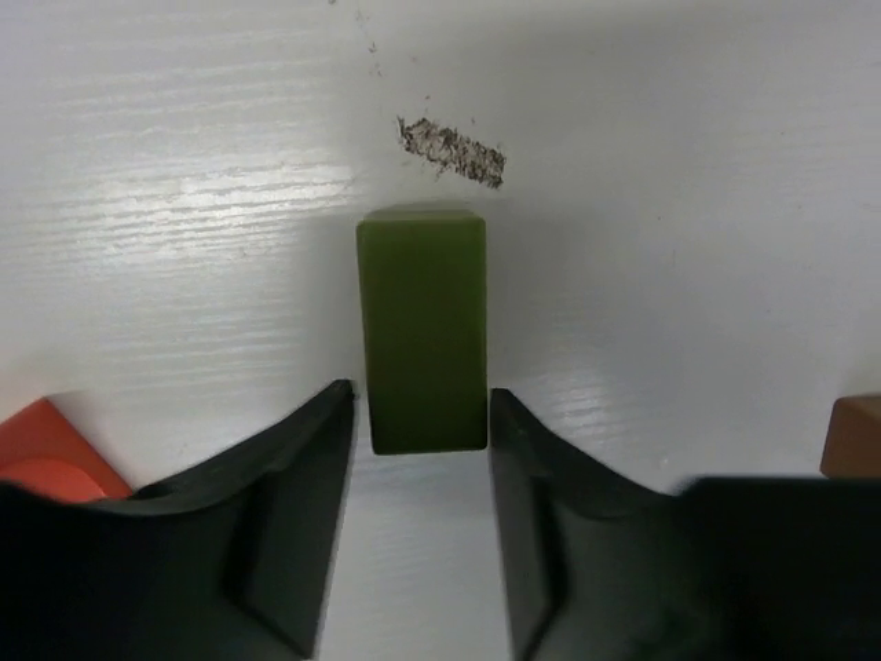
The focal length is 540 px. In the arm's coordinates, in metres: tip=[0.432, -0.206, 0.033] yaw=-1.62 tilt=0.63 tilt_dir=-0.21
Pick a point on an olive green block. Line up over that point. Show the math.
Olive green block: pixel (420, 258)
Where the gripper would land: (418, 395)
Error right in the image ≈ -0.001 m
Error up in the image ≈ 0.039 m
Image right, in the arm's axes = (cos(yaw), sin(yaw)) = (cos(-1.62), sin(-1.62)) = (-0.049, -0.999)
Image up, in the arm's axes = (-sin(yaw), cos(yaw)) = (0.999, -0.049)
Move = error right × image right + error up × image up = -0.001 × (-0.049, -0.999) + 0.039 × (0.999, -0.049) = (0.039, -0.001) m
Goal = tip + move = (0.432, -0.206) + (0.039, -0.001) = (0.471, -0.207) m
Length of the move = √(0.039² + (-0.001)²) = 0.039 m
Lined up before the move (within 0.02 m)? 0.039 ≥ 0.02, so no
